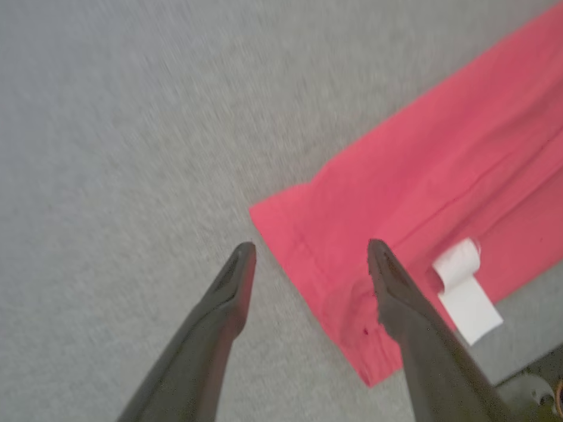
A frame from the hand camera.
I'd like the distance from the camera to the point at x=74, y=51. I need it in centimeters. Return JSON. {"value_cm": 17.9}
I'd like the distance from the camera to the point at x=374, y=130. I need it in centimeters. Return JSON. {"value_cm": 15.8}
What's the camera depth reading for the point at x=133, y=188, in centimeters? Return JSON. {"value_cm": 16.7}
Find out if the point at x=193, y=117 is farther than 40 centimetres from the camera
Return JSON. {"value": false}
